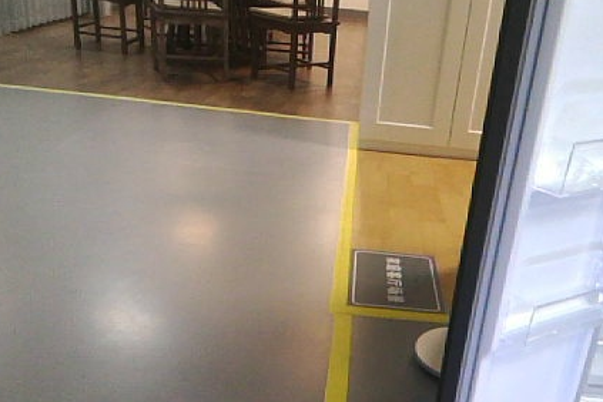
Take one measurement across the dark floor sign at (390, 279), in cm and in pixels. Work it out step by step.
Real size ≈ 29.0 cm
Edges: (350, 276), (437, 284)
Size in pixels = √((437 − 350)² + (284 − 276)²) = 87 px
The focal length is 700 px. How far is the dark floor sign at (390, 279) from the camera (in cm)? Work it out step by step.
Distance = focal length × real size / size in pixels = 700 × 29.0 / 87 = 233.3 cm
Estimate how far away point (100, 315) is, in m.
1.983
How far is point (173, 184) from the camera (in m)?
3.026
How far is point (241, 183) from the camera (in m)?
3.127
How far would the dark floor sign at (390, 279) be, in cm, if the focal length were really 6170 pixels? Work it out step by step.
Distance = focal length × real size / size in pixels = 6170 × 29.0 / 87 = 2056.7 cm
